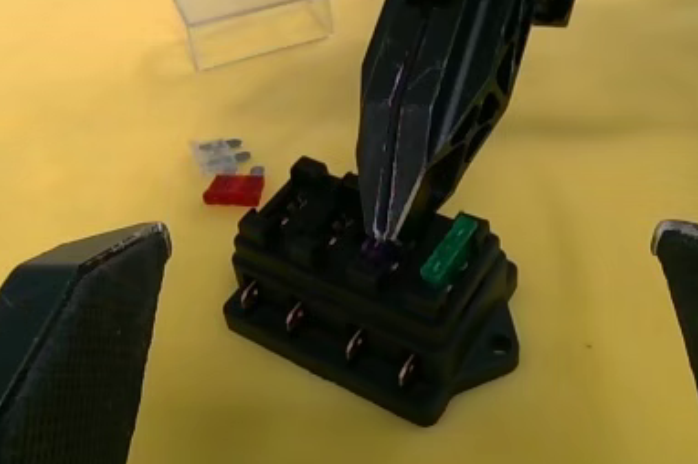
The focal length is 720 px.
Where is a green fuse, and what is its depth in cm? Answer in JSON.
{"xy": [448, 256], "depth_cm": 16.4}
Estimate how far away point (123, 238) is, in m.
0.093
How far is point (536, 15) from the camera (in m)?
0.177
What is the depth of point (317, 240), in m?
0.177
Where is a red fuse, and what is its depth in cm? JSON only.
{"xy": [229, 190], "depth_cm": 23.9}
